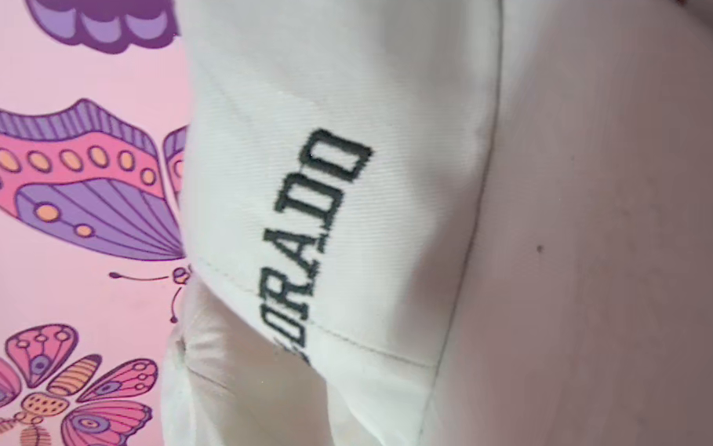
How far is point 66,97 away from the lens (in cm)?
29.5

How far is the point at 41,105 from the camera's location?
296 mm

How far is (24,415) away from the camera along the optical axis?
49.5 cm

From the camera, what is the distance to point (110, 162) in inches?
12.87

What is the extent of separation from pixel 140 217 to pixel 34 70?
0.335ft

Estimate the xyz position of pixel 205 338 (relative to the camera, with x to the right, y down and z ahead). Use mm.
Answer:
(-73, 54, 293)

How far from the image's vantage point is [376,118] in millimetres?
105

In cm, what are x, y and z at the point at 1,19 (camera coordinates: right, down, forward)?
(-15.5, -8.6, 26.3)

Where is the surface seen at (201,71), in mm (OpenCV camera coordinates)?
(-32, -31, 120)

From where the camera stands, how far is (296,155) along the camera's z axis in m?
0.113

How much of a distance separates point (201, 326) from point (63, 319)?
0.560 feet

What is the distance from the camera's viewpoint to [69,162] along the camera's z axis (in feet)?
1.060

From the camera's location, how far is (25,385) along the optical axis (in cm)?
46.5

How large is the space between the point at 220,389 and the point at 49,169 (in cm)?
15.2

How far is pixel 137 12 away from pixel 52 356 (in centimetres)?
28.2

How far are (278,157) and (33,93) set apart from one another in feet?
0.754

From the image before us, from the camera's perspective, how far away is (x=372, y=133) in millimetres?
106
